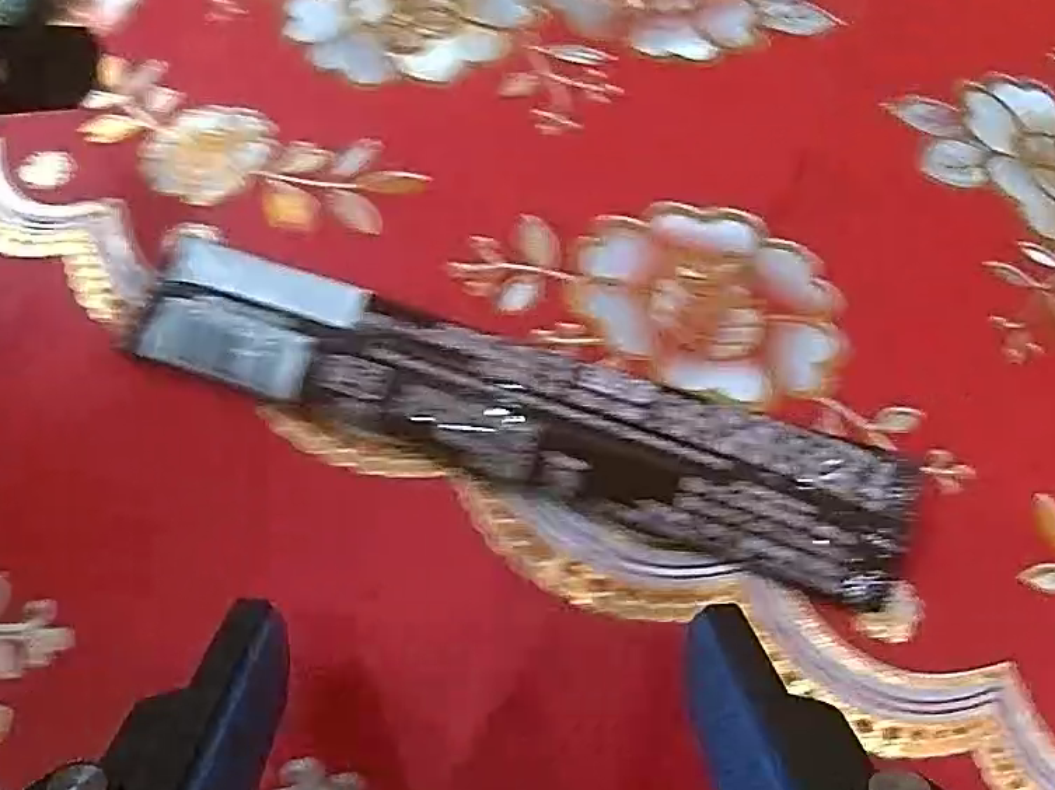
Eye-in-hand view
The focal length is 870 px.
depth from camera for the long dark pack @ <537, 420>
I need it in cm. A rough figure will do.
It's 14cm away.
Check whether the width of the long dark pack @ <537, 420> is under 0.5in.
No.
